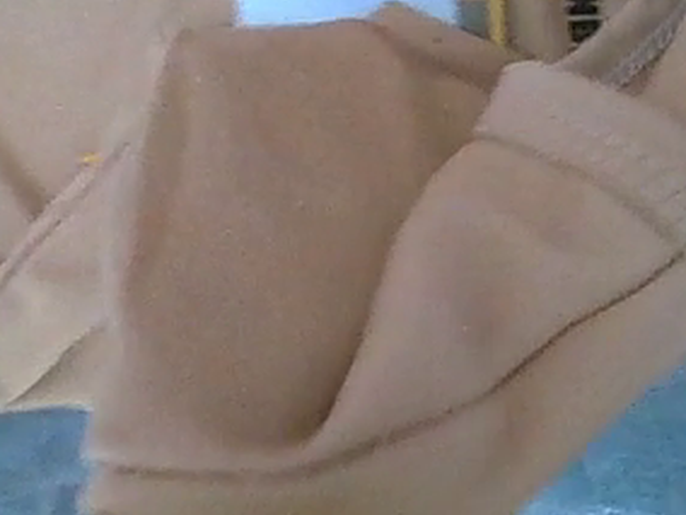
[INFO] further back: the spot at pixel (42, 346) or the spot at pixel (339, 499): the spot at pixel (42, 346)
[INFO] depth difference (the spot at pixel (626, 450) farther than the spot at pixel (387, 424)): 156 mm
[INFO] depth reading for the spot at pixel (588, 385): 112 mm
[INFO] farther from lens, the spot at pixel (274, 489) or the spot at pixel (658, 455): the spot at pixel (658, 455)
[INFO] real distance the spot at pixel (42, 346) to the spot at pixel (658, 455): 182 mm
